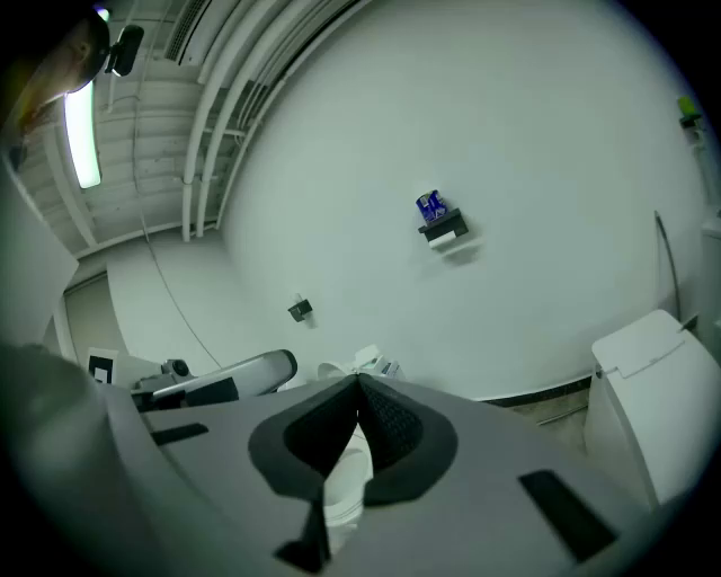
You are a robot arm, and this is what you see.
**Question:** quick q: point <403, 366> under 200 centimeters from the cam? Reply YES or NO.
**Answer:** YES.

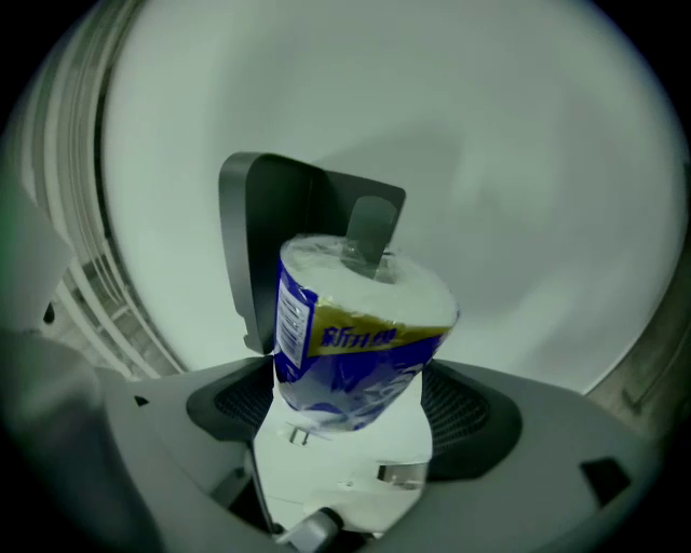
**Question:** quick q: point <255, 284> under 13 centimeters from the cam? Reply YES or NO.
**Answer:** YES.

